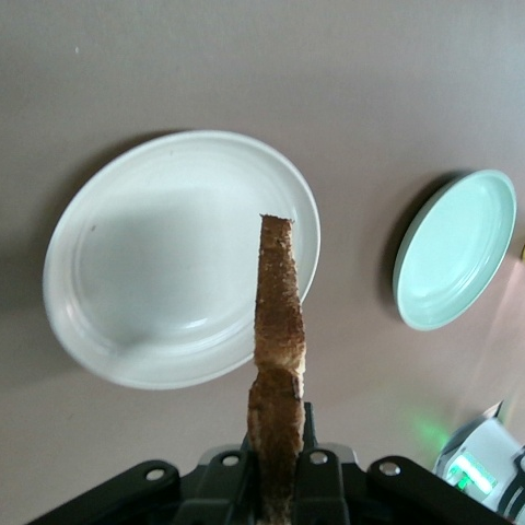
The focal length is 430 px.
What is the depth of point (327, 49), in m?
0.310
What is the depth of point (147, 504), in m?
0.102
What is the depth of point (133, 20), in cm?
23.5
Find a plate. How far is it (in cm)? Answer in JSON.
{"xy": [151, 265], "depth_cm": 28.7}
